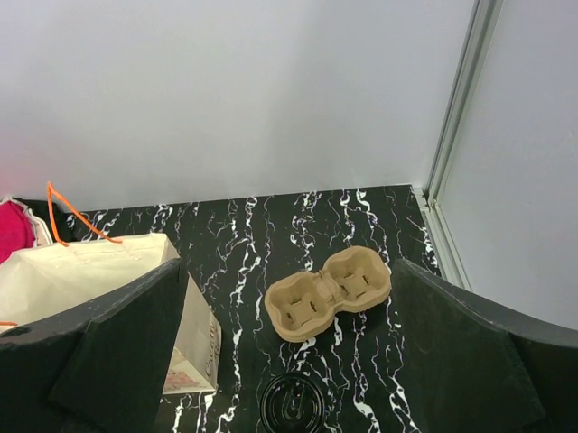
measured depth of the point at (536, 88): 44 cm.
camera-nearest of the point at (332, 188) and the point at (153, 308): The point at (153, 308).
depth to the point at (265, 59): 59 cm.
the point at (51, 105) depth estimate: 65 cm.
the point at (305, 89) distance to camera: 64 cm.
